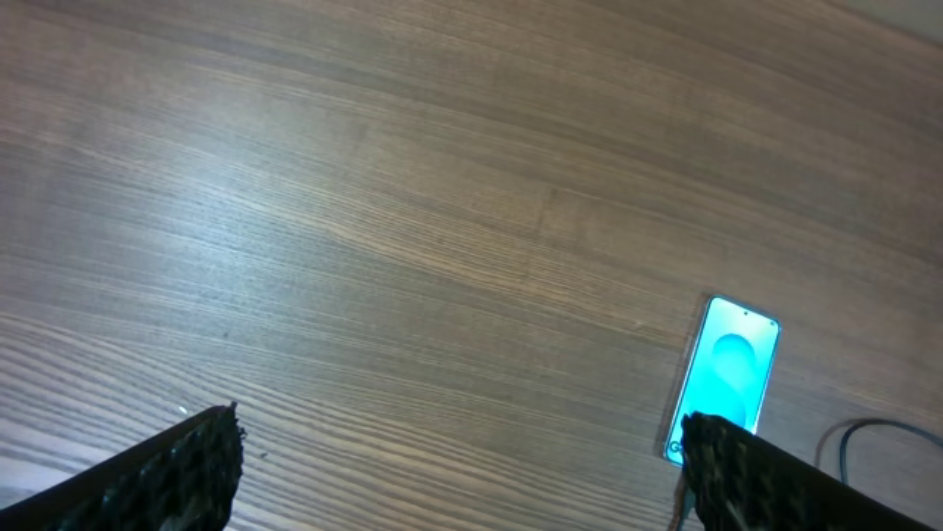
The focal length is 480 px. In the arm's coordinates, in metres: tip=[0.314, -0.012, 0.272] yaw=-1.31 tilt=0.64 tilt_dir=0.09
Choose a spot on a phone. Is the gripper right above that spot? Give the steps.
Phone: pixel (738, 334)
Going straight down, the gripper lands at: (423, 370)
Error right in the picture ≈ 0.270 m
Error up in the picture ≈ 0.031 m
Picture right, in the arm's axes = (cos(yaw), sin(yaw)) = (cos(-1.31), sin(-1.31)) = (0.258, -0.966)
Picture up, in the arm's axes = (-sin(yaw), cos(yaw)) = (0.966, 0.258)
Move = error right * picture right + error up * picture up = 0.270 * (0.258, -0.966) + 0.031 * (0.966, 0.258) = (0.100, -0.253) m
Target = tip + move = (0.314, -0.012) + (0.100, -0.253) = (0.414, -0.265) m
Length of the move = sqrt(0.100^2 + (-0.253)^2) = 0.272 m
Lined up (within 0.02 m)? 0.272 >= 0.02, so no
